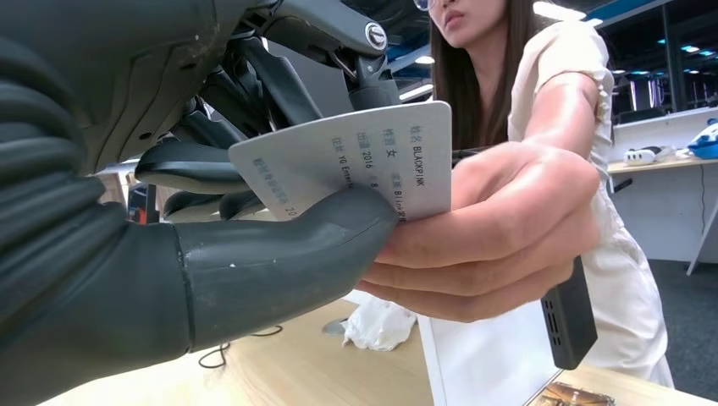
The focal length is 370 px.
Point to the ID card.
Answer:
[356, 164]

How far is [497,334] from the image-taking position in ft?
1.13

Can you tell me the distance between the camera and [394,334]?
615 mm
